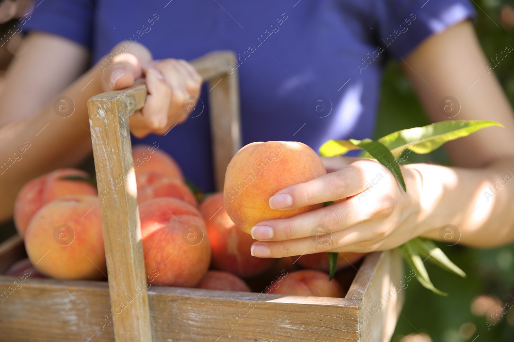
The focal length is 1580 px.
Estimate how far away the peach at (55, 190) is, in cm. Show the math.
Edges: (13, 217), (88, 174)
True span ≈ 6.3 cm
Span in the image = √((88 - 13)² + (217 - 174)²) = 86 px
Depth = focal length · true span / span in the image = 1580 · 6.3 / 86 = 115.7 cm
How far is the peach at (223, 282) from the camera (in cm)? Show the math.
Edges: (195, 286), (251, 290)
True span ≈ 3.8 cm
Span in the image = √((251 - 195)² + (290 - 286)²) = 56 px
Depth = focal length · true span / span in the image = 1580 · 3.8 / 56 = 107.2 cm
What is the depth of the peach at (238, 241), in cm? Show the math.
Edges: (204, 200), (260, 273)
True span ≈ 6.4 cm
Span in the image = √((260 - 204)² + (273 - 200)²) = 92 px
Depth = focal length · true span / span in the image = 1580 · 6.4 / 92 = 109.9 cm
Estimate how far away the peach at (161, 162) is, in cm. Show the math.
Edges: (132, 147), (183, 180)
True span ≈ 4.7 cm
Span in the image = √((183 - 132)² + (180 - 147)²) = 61 px
Depth = focal length · true span / span in the image = 1580 · 4.7 / 61 = 121.7 cm
